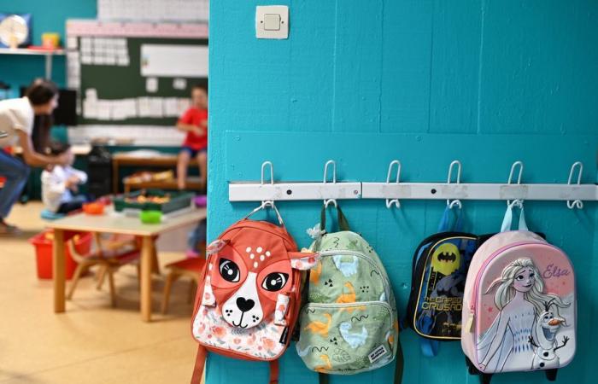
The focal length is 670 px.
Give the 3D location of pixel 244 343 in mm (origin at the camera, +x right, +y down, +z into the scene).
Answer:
(-147, 410, 1817)

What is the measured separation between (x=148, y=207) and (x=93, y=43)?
4230 mm

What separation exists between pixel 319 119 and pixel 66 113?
618 centimetres

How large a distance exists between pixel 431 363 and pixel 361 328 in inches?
14.4

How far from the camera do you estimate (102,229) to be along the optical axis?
3684mm

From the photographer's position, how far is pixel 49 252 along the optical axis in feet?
14.4

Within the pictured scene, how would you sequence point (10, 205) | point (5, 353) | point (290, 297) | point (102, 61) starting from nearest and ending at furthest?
point (290, 297), point (5, 353), point (10, 205), point (102, 61)

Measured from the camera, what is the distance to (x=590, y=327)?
207 cm

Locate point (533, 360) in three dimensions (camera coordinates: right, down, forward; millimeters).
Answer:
(649, 467, 1863)

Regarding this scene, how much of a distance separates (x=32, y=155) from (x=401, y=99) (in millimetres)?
2626

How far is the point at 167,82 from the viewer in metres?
7.62

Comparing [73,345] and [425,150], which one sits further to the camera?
[73,345]

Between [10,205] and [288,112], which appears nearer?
[288,112]

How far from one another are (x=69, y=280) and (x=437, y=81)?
3258 millimetres

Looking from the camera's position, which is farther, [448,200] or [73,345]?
[73,345]

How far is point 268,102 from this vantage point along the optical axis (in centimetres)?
193

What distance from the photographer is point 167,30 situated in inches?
298

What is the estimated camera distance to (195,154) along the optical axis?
7125 millimetres

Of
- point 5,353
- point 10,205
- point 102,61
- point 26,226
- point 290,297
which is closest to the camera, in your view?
point 290,297

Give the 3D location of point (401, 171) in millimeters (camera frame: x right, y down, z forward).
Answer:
(298, -59, 1965)

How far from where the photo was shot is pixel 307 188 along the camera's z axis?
1.92 meters

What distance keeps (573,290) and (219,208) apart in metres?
1.02

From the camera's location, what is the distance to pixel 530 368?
1.87 m
